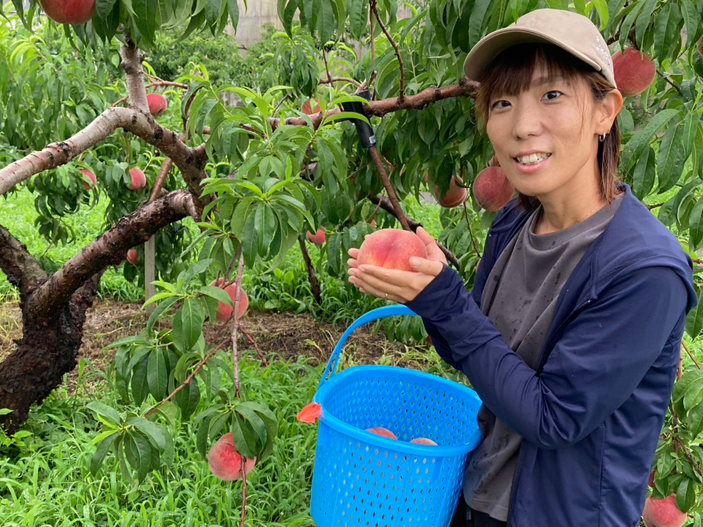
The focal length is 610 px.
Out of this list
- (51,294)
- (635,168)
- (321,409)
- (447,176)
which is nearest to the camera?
(321,409)

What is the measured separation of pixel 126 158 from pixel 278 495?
169 cm

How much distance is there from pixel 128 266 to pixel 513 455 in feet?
8.49

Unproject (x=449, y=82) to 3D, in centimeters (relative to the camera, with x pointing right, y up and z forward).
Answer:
(28, 52, 175)

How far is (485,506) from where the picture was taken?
3.60 ft

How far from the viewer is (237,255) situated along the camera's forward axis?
125 cm

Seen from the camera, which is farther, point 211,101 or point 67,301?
point 67,301

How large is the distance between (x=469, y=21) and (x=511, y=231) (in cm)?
41

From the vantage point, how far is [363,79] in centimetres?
251

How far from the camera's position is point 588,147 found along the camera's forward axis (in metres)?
0.95

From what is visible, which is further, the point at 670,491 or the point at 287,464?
the point at 287,464

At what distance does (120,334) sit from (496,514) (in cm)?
272

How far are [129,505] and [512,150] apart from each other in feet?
5.79

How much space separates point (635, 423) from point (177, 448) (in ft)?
5.86

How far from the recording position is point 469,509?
1190mm

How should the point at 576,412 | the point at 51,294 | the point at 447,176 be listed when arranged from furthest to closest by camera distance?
the point at 51,294, the point at 447,176, the point at 576,412

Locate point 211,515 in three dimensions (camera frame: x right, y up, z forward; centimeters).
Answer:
(-46, -83, 201)

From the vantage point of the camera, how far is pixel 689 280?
86cm

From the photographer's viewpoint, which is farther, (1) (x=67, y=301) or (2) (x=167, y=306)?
(1) (x=67, y=301)

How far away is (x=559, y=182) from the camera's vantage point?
953 millimetres

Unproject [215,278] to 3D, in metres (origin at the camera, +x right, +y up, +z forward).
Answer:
(-0.32, -0.04, 1.43)

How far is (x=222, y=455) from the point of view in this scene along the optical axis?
4.39ft

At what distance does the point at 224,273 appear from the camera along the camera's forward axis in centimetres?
132
